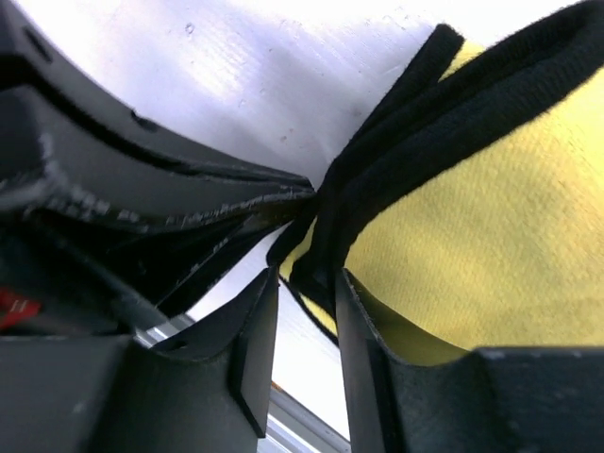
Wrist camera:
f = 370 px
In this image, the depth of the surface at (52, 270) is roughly 7 cm.
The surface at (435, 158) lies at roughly 13 cm from the camera.
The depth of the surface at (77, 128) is 7 cm.
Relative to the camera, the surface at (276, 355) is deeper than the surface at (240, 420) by 15 cm.
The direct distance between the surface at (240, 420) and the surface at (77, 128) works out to 7 cm.
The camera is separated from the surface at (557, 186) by 12 cm.
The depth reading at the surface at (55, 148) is 6 cm.
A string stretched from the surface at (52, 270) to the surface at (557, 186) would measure 14 cm.
